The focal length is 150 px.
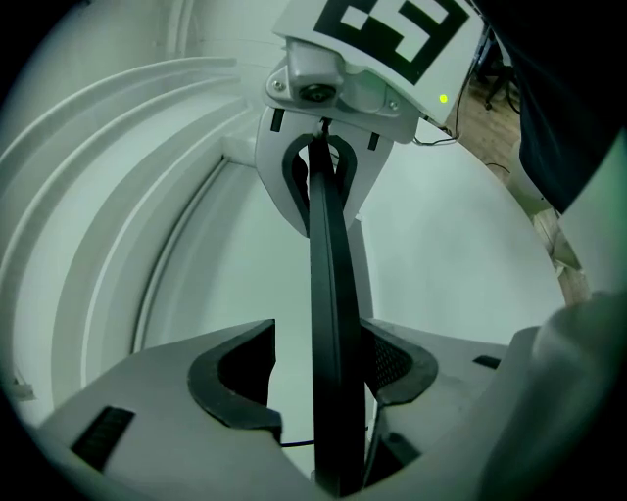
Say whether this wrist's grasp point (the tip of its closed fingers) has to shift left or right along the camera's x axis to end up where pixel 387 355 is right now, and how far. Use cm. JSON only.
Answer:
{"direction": "right", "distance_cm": 3.5}

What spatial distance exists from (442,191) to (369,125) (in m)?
0.47

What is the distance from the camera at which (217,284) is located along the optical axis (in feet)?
2.07

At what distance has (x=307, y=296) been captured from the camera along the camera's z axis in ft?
2.43

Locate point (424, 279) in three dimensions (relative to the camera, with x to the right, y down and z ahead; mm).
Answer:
(330, 89, 371)

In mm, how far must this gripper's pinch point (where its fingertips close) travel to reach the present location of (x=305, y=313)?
651

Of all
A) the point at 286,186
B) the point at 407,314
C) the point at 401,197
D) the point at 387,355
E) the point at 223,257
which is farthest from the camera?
the point at 223,257

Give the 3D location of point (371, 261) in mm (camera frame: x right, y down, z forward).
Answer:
(269, 58, 643)

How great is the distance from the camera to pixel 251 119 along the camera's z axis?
1.10m

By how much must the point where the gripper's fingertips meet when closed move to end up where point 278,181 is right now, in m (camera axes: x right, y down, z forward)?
(-0.036, -0.110, 0.006)

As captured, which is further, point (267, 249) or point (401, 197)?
point (267, 249)

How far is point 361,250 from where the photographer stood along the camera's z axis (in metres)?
0.68

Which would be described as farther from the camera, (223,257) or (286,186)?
(223,257)

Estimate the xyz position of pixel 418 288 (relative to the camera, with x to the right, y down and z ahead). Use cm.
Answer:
(31.9, 11.8, 38.2)

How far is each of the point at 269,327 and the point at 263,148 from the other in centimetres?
13.3

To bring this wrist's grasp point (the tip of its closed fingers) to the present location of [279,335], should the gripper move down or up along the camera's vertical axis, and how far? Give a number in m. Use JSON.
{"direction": "down", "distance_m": 0.347}

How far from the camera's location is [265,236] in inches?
32.48

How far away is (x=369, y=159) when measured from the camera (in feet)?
0.34

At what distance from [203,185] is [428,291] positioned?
1312 millimetres

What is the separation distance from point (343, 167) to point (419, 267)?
1.423ft

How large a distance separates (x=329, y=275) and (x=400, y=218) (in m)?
0.59

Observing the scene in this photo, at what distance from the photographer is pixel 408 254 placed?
1.504ft

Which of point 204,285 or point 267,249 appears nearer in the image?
point 204,285

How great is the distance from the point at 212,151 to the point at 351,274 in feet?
4.28

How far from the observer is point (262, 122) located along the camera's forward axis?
85mm

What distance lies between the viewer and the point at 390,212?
590 mm

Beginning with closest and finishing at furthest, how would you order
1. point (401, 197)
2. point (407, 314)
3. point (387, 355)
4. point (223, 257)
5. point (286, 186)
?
1. point (387, 355)
2. point (286, 186)
3. point (407, 314)
4. point (401, 197)
5. point (223, 257)
